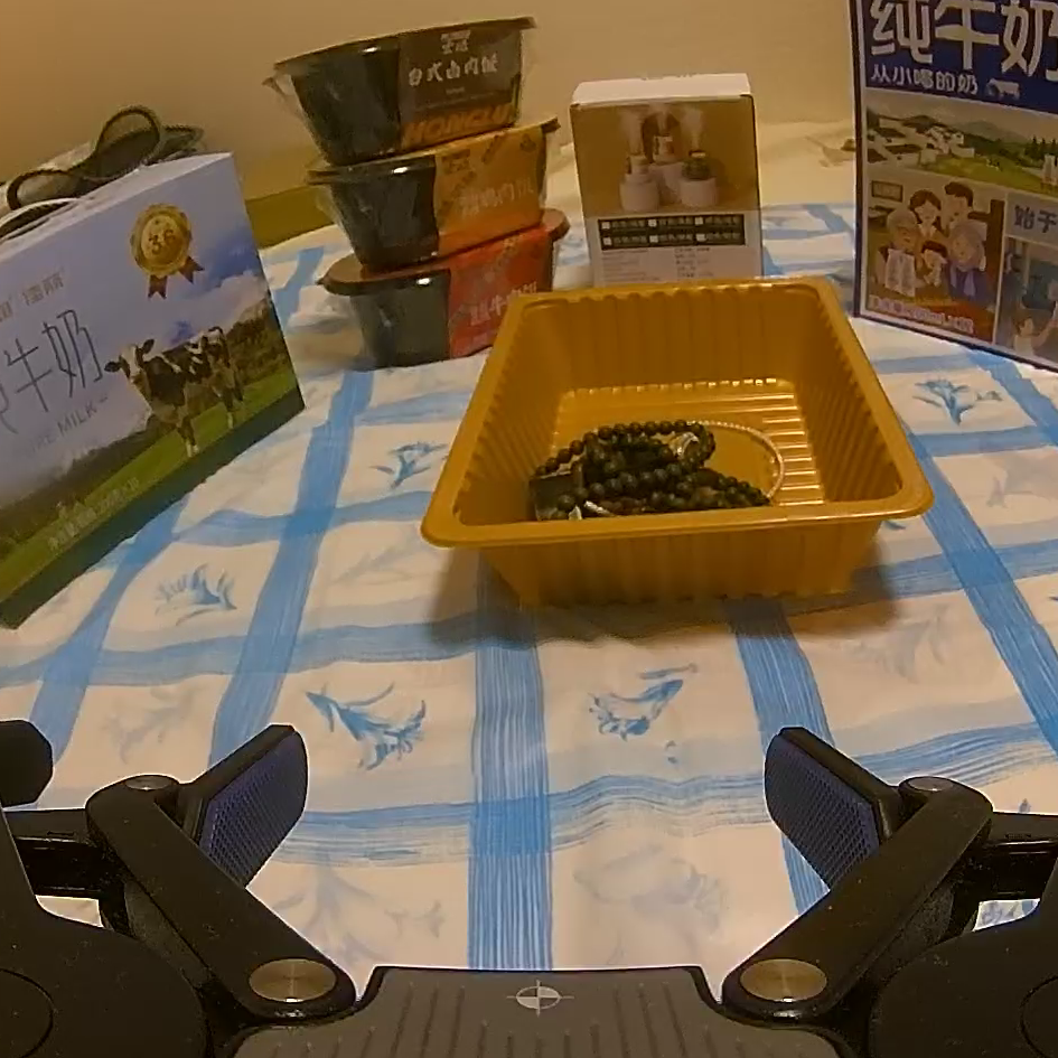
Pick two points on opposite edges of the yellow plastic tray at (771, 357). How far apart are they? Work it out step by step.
True size ≈ 21.6 cm
Opposite edges: (452, 449), (904, 433)
Size in pixels = sqrt((904 - 452)^2 + (449 - 433)^2) = 452 px
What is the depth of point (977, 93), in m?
0.45
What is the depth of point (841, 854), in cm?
9.9
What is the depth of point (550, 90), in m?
1.25
